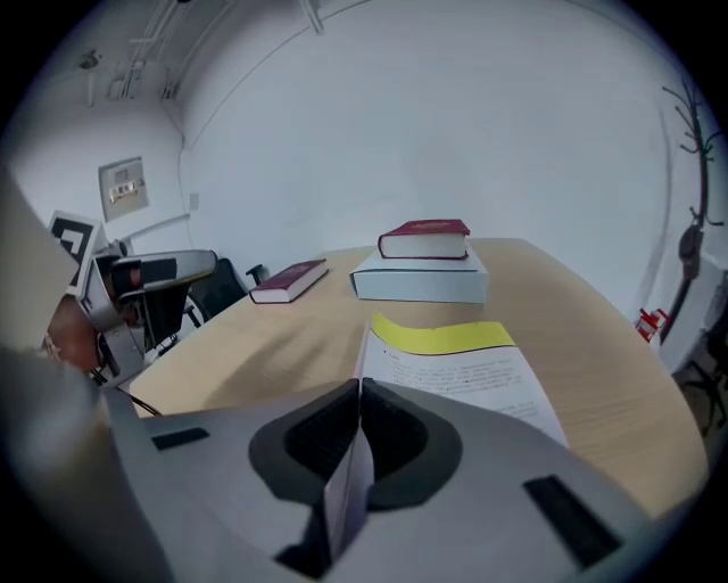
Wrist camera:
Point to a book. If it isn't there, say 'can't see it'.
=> [455, 362]
